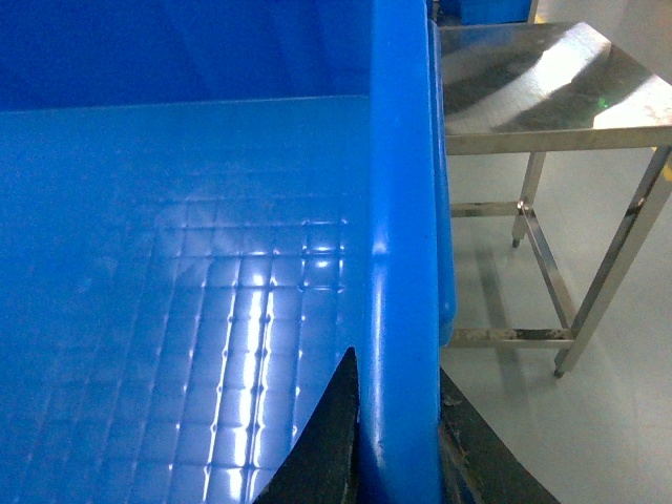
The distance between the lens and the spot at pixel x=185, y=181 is 0.299 m.
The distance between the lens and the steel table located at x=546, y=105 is 0.802 m.
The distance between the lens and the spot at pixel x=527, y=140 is 0.753 m.
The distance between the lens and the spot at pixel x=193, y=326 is 0.256 m.
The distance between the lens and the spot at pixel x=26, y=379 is 0.250 m.
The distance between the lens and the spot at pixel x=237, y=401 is 0.234 m.
